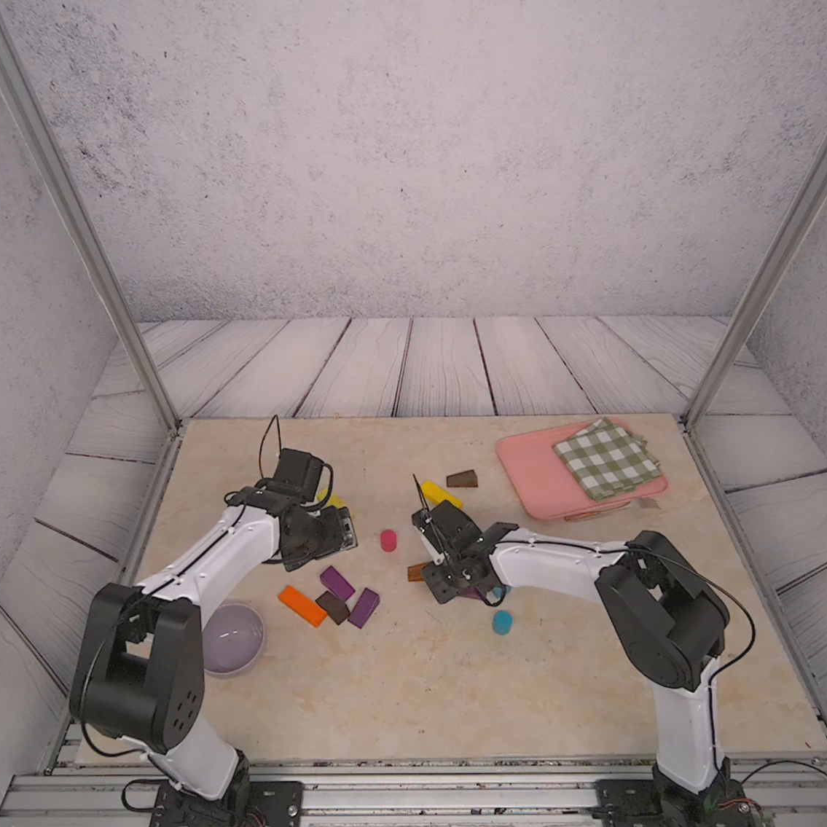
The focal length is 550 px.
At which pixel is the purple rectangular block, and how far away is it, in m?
(366, 605), 0.936 m
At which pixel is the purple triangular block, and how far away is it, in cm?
(334, 581), 97.3 cm
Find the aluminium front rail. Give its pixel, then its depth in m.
(822, 813), 0.755 m
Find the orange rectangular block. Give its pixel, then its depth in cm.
(291, 596), 96.0 cm
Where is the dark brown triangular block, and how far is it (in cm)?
(468, 479), 112.3 cm
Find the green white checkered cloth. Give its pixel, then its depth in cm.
(608, 460), 113.9 cm
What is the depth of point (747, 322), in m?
1.048
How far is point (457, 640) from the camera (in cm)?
90.9
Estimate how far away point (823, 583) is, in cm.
89.8
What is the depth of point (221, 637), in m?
0.889
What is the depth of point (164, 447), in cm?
125.4
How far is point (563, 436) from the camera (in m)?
1.205
